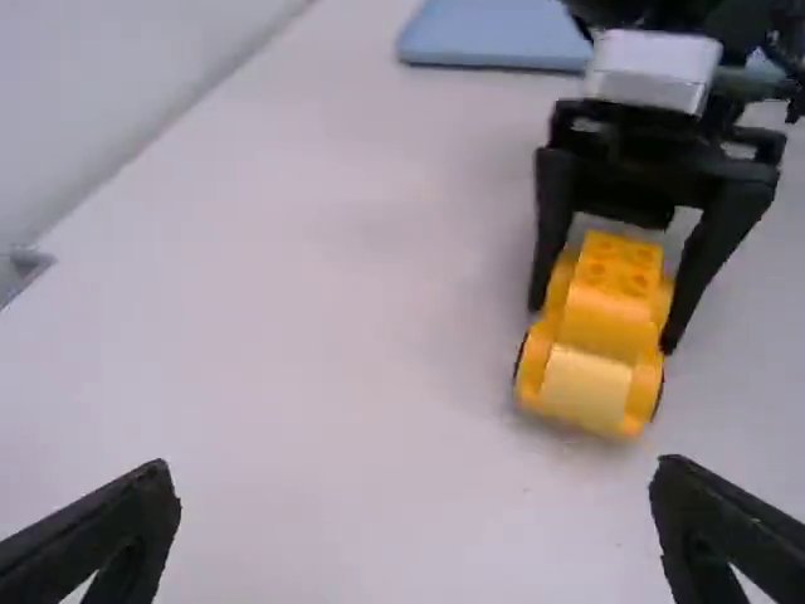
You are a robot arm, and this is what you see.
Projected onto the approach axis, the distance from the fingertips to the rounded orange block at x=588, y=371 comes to 10cm.
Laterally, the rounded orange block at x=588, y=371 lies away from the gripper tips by 7cm to the right.
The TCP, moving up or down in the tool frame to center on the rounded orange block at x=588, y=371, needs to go 4cm down.
